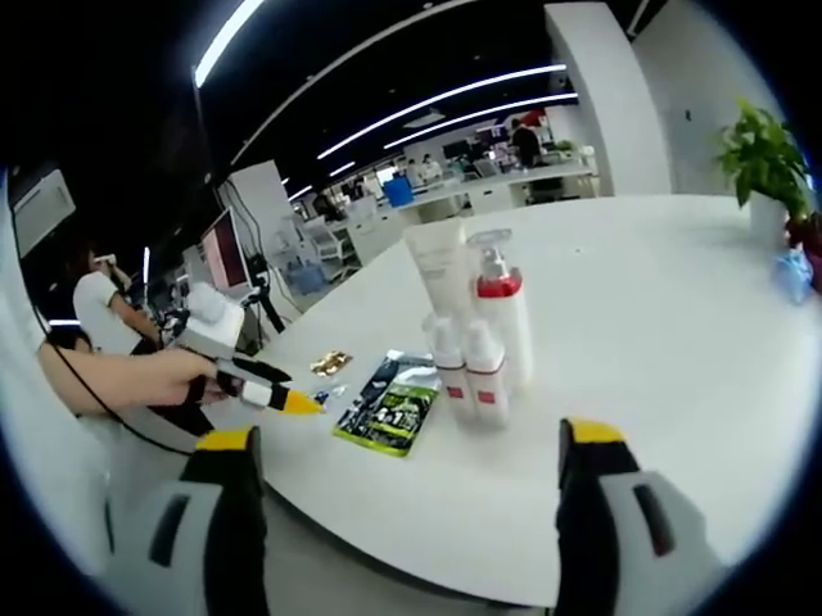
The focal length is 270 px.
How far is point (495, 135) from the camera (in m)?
3.853
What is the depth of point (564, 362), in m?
0.269
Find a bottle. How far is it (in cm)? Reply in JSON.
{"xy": [483, 347], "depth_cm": 19.4}
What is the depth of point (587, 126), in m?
1.843
